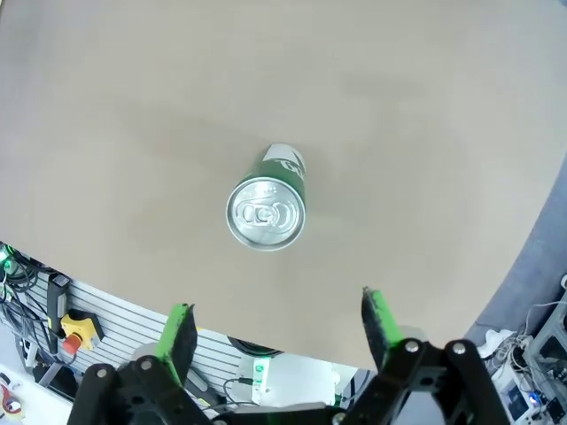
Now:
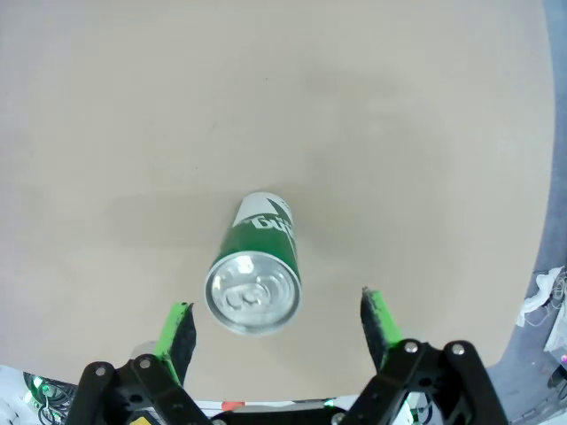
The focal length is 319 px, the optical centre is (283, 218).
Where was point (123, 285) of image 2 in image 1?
[134, 183]
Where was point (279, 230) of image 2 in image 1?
[299, 176]
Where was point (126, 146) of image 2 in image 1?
[187, 65]
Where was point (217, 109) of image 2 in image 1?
[277, 65]
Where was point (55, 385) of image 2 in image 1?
[19, 263]
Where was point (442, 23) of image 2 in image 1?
[486, 71]
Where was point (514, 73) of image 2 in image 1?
[530, 135]
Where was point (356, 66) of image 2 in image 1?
[403, 76]
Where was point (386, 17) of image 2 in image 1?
[443, 47]
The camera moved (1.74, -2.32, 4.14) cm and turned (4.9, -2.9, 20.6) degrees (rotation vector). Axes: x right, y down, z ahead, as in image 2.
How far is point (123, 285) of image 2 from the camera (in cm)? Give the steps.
Same point in image 1: (134, 183)
Lens distortion: too large to triangulate
Depth: about 31.0 cm
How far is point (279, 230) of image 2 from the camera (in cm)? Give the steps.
Same point in image 1: (299, 176)
Lens distortion: small
With the camera's turn undone = (299, 176) rotated by (-4.9, 2.9, -20.6) degrees = (304, 197)
Disparity in y = 197 - 230 = -33 px
Pixels from centre = 197 - 218 = -21 px
Depth = (focal length * move down - pixels from centre * move ahead) / disparity = (319 * (-2.32) - (-21) * 4.14) / (-33) = (-740.08 - (-86.94)) / (-33) = -653.14 / (-33) = 19.8 cm
